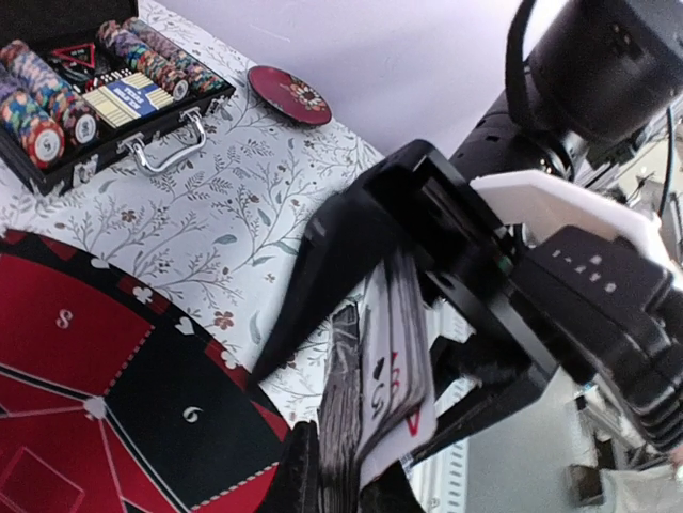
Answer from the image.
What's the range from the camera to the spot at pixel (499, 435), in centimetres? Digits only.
39.6
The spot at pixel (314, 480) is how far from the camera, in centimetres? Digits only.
6.6
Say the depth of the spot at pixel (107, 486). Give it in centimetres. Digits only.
15.6
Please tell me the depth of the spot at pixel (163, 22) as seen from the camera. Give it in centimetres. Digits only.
50.4
